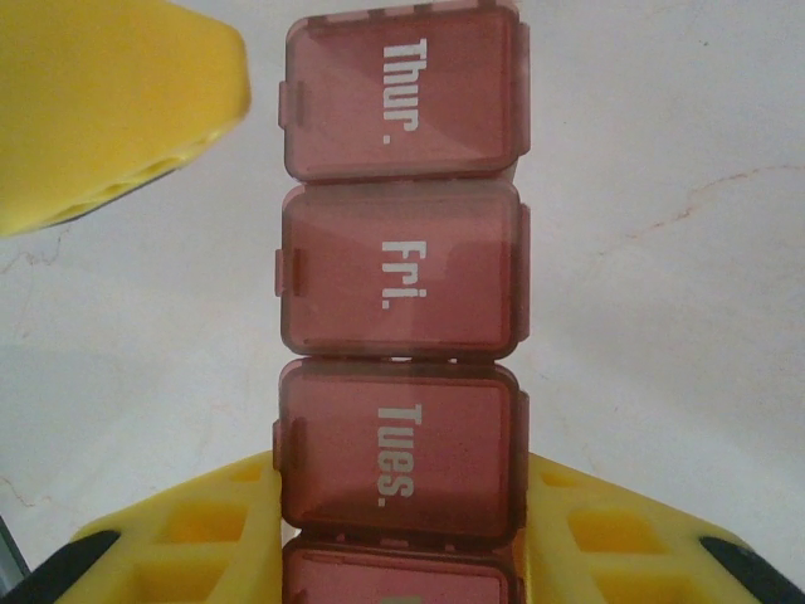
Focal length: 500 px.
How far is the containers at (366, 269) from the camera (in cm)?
8.0
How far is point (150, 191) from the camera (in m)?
0.315
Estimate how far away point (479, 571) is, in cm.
7.2
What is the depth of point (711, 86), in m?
0.181
